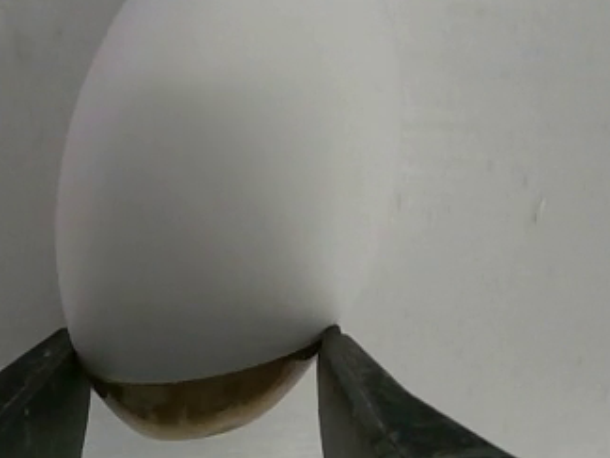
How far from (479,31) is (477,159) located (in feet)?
0.090

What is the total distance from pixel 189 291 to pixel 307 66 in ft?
0.152

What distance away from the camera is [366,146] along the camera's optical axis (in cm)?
14.3

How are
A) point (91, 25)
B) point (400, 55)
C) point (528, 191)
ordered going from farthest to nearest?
point (528, 191)
point (400, 55)
point (91, 25)

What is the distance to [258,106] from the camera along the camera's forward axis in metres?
0.129

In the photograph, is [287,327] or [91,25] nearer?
[91,25]

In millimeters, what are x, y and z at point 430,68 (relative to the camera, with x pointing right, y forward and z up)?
(24, 150, 31)

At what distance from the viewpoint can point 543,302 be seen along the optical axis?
0.622 feet

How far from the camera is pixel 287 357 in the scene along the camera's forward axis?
0.509 feet

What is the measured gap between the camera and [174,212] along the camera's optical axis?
13.1 centimetres

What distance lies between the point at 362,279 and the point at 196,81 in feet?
0.200

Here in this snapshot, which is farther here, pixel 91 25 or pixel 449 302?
pixel 449 302

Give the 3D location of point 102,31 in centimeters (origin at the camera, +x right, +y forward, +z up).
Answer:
(-3.4, 12.4, 3.4)

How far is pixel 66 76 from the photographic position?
0.125 metres

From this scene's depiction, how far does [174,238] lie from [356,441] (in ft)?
0.181

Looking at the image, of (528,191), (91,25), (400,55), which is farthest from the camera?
(528,191)

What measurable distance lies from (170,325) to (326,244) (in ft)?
0.115

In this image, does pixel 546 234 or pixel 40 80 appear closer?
pixel 40 80

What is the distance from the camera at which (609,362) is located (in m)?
0.209

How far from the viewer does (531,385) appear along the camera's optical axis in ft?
0.664

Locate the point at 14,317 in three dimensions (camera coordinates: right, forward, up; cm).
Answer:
(-5.8, 14.1, -1.8)

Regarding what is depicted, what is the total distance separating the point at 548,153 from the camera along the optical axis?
16.9 cm

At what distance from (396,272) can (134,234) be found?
0.212 feet
